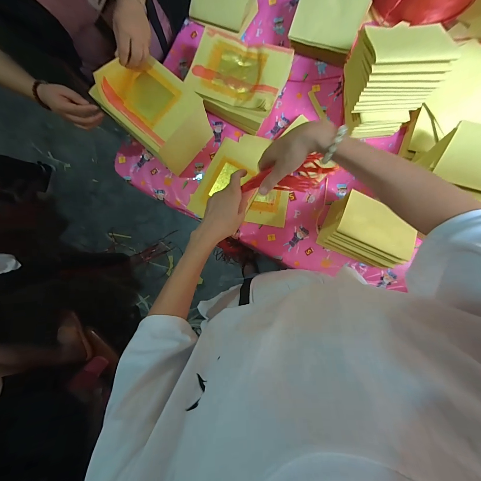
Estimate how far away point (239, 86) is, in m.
0.56
